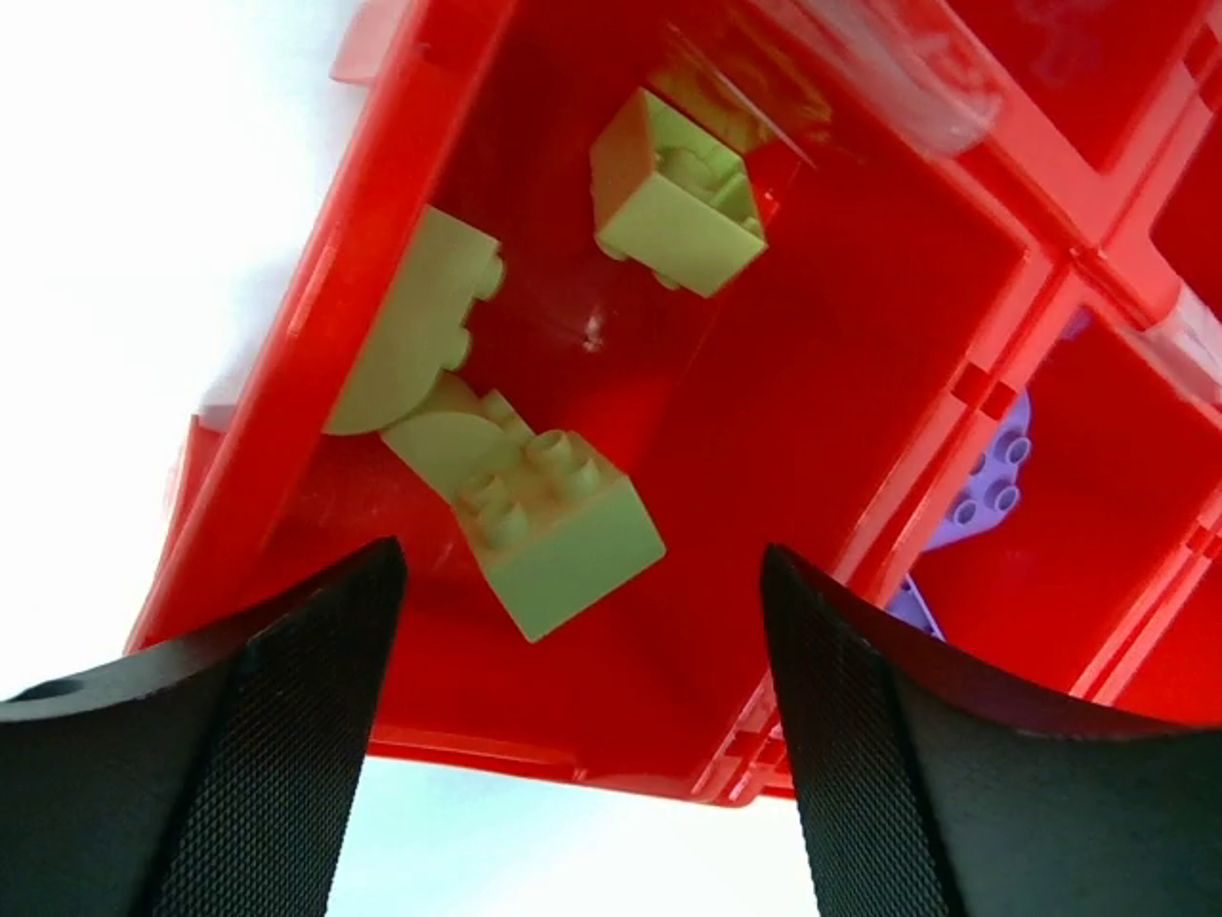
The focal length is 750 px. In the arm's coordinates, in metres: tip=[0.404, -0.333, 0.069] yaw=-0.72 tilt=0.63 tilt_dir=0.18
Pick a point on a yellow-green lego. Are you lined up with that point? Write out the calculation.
Yellow-green lego: at (676, 211)
Going straight down, the gripper lands at: (578, 552)
Offset right in the image ~ 0.030 m
Offset up in the image ~ 0.063 m
Image right, in the arm's axes = (cos(yaw), sin(yaw)) = (cos(-0.72), sin(-0.72)) = (0.752, -0.659)
Image up, in the arm's axes = (-sin(yaw), cos(yaw)) = (0.659, 0.752)
Move = offset right * image right + offset up * image up = 0.030 * (0.752, -0.659) + 0.063 * (0.659, 0.752) = (0.064, 0.028) m
New position = tip + move = (0.404, -0.333) + (0.064, 0.028) = (0.468, -0.305) m
Distance to move = sqrt(0.064**2 + 0.028**2) = 0.070 m
Lined up (within 0.02 m)? 0.070 >= 0.02, so no
